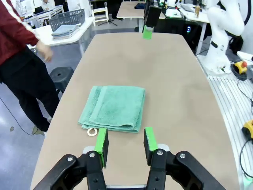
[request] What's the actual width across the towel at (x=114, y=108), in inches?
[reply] About 7.8 inches.
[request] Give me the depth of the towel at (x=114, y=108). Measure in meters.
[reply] About 0.474 meters.
